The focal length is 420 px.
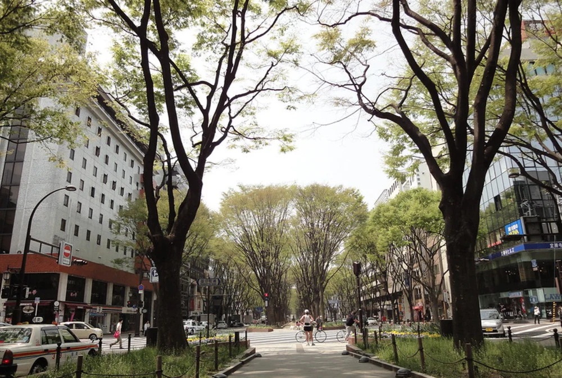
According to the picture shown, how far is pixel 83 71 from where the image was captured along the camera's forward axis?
13031 millimetres

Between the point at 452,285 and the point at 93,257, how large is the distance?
38.5 m

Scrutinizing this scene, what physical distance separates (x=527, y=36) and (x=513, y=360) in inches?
459

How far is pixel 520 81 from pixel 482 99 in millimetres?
4487

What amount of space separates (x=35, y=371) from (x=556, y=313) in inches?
1308

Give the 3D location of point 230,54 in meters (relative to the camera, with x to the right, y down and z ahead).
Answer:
(-1.48, -3.96, 12.37)

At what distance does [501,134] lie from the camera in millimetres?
9477

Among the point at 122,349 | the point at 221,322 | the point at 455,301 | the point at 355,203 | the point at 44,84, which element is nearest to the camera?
the point at 455,301

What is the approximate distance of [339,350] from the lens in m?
17.2

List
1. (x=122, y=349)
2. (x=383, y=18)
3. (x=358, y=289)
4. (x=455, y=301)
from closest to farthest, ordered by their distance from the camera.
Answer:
(x=455, y=301)
(x=383, y=18)
(x=358, y=289)
(x=122, y=349)

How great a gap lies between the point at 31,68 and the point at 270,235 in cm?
2272

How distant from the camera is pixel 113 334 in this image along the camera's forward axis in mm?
42594

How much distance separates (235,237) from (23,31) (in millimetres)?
23284

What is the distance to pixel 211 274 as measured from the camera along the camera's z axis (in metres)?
18.9

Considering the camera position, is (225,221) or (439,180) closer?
(439,180)

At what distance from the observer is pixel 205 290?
7025 cm

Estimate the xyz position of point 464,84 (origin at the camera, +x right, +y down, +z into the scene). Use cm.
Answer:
(420, -240, 963)

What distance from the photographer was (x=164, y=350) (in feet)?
35.4

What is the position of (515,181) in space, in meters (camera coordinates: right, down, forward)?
(20.67, -0.67, 37.12)

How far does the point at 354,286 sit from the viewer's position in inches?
2210

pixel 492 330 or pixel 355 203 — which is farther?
pixel 355 203

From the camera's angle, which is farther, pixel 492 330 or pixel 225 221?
pixel 225 221

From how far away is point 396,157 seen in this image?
15.0 m
